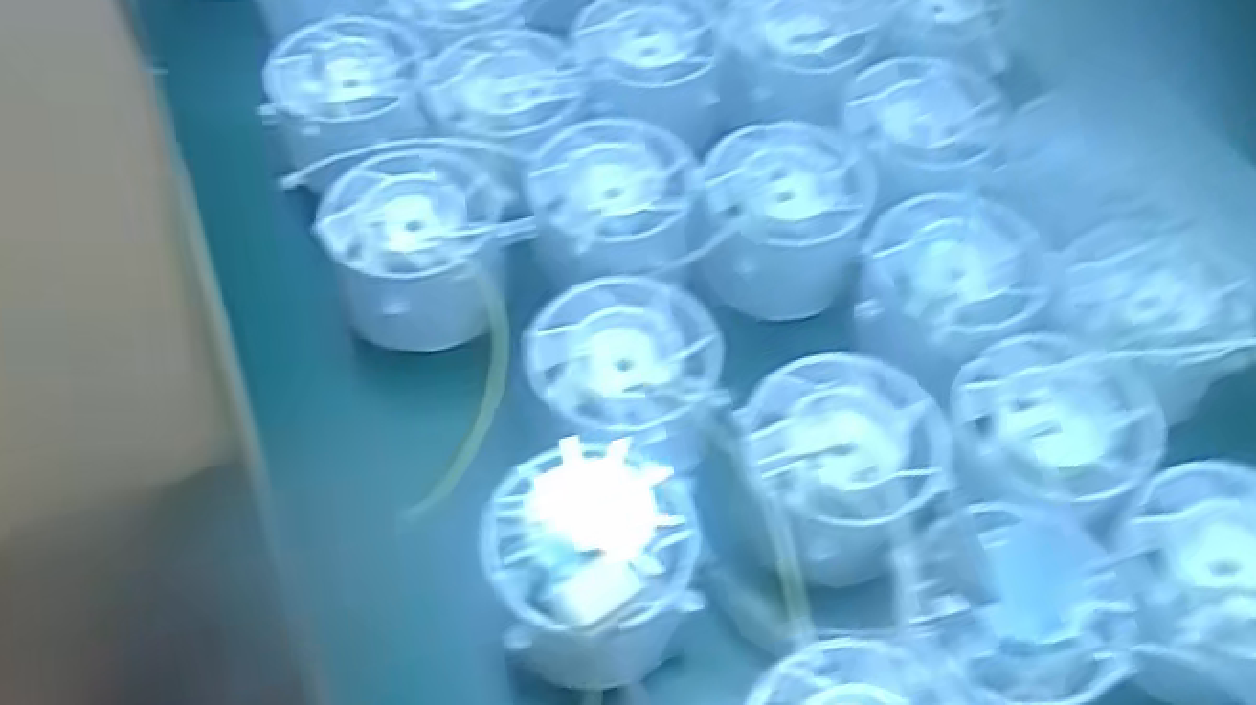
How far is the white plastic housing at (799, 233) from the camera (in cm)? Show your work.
Opposite edges: (788, 121), (788, 321)
Physical size ≈ 6.0 cm
Apparent size = 321 − 121 = 200 px
Focal length ≈ 1110 px
Depth = focal length × physical size ÷ apparent size = 1110 × 6.0 ÷ 200 = 33.3 cm
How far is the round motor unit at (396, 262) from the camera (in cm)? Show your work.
Opposite edges: (410, 147), (410, 352)
Physical size ≈ 6.0 cm
Apparent size = 352 − 147 = 205 px
Depth = focal length × physical size ÷ apparent size = 1110 × 6.0 ÷ 205 = 32.5 cm
